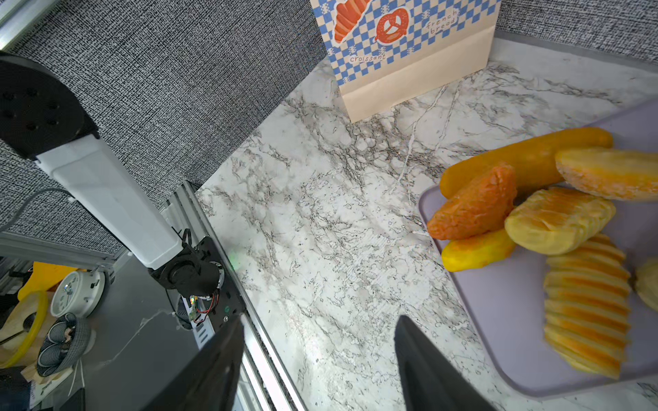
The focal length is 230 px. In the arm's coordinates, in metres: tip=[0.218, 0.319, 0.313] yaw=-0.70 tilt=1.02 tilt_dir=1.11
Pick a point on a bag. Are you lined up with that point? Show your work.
Bag: at (401, 46)
Going straight down, the gripper lands at: (389, 332)
Error right in the picture ≈ 0.093 m
Error up in the picture ≈ 0.402 m
Picture right, in the arm's axes = (cos(yaw), sin(yaw)) = (cos(-0.70), sin(-0.70)) = (0.765, -0.644)
Picture up, in the arm's axes = (-sin(yaw), cos(yaw)) = (0.644, 0.765)
Move = error right · picture right + error up · picture up = 0.093 · (0.765, -0.644) + 0.402 · (0.644, 0.765) = (0.330, 0.248) m
New position = tip + move = (0.218, 0.319) + (0.330, 0.248) = (0.548, 0.567) m
Length of the move = √(0.330² + 0.248²) = 0.413 m
Lined up (within 0.02 m)? 0.413 ≥ 0.02, so no
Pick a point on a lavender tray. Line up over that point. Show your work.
Lavender tray: at (501, 293)
Going straight down, the gripper lands at: (389, 332)
Error right in the picture ≈ 0.153 m
Error up in the picture ≈ 0.041 m
Picture right, in the arm's axes = (cos(yaw), sin(yaw)) = (cos(-0.70), sin(-0.70)) = (0.765, -0.644)
Picture up, in the arm's axes = (-sin(yaw), cos(yaw)) = (0.644, 0.765)
Move = error right · picture right + error up · picture up = 0.153 · (0.765, -0.644) + 0.041 · (0.644, 0.765) = (0.143, -0.067) m
New position = tip + move = (0.218, 0.319) + (0.143, -0.067) = (0.361, 0.252) m
Length of the move = √(0.143² + (-0.067)²) = 0.158 m
Lined up already (within 0.02 m)? 0.158 ≥ 0.02, so no
